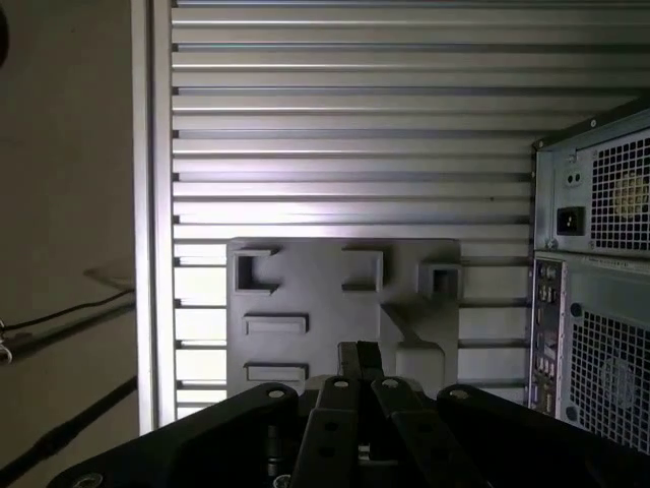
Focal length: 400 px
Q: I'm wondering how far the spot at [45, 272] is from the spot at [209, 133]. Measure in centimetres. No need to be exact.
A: 108
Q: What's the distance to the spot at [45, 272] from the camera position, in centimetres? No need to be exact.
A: 116
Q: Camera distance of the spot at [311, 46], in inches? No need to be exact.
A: 14
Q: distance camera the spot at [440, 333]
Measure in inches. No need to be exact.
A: 15
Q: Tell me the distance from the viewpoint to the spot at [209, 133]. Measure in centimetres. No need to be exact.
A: 37
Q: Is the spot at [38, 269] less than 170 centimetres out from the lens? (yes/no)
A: yes
